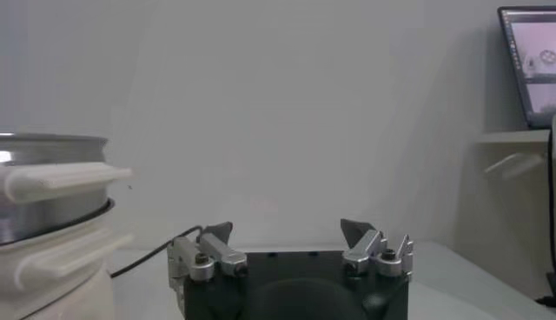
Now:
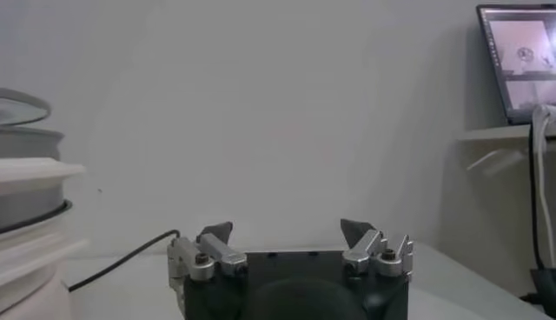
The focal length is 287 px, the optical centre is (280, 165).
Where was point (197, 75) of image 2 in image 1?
[220, 78]
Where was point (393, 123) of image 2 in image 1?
[410, 126]
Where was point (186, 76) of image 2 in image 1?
[209, 79]
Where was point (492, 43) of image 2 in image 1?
[513, 46]
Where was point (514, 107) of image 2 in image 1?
[535, 110]
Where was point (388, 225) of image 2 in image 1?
[404, 225]
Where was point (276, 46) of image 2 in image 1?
[296, 50]
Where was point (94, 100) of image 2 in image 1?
[123, 102]
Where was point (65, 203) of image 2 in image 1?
[109, 201]
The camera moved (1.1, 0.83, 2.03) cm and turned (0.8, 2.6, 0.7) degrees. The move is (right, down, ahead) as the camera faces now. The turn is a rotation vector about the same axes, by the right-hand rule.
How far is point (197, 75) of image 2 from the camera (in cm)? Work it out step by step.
Same point in image 1: (220, 78)
Lens distortion: small
With the camera's turn undone = (220, 78) rotated by (-0.8, -2.6, -0.7) degrees = (205, 82)
Disparity in x = 205 − 197 = 8 px, too small to triangulate
Depth ≈ 53.3 cm
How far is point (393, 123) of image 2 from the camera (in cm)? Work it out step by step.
Same point in image 1: (410, 126)
Lens distortion: small
With the camera's turn undone = (410, 126) rotated by (-0.8, -2.6, -0.7) degrees = (394, 129)
Disparity in y = 129 − 123 = 6 px, too small to triangulate
Depth ≈ 57.4 cm
